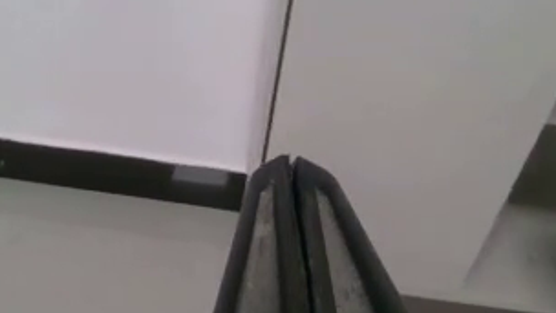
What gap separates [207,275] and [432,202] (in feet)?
0.941

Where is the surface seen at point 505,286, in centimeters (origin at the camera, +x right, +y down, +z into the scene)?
(21.9, 12.6, 58.8)

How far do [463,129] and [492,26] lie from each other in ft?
0.261

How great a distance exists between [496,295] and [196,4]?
1.372 ft

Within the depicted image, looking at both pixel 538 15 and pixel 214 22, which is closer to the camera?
pixel 538 15

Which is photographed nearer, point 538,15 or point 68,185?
point 538,15

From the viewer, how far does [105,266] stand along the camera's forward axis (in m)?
0.659

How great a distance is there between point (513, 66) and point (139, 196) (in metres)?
0.474

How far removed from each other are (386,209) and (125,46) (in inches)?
13.54

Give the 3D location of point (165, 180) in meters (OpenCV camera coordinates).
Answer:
(-0.142, 0.029, 0.739)

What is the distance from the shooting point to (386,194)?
0.493m

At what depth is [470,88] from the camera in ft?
1.444

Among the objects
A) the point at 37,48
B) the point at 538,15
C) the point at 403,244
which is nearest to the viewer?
the point at 538,15

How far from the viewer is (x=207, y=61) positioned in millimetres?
668

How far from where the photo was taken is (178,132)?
71.5cm

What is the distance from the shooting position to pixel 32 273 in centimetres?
63.7

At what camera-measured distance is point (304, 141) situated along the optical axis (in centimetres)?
46.2

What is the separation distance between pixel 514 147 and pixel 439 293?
0.166m

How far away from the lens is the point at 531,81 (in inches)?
17.21

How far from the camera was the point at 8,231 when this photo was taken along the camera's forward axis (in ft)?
2.208

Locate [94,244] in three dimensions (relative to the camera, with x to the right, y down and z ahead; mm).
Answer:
(-215, 102, 680)

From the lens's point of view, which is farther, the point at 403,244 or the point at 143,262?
the point at 143,262

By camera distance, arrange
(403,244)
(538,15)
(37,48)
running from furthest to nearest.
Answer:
(37,48), (403,244), (538,15)
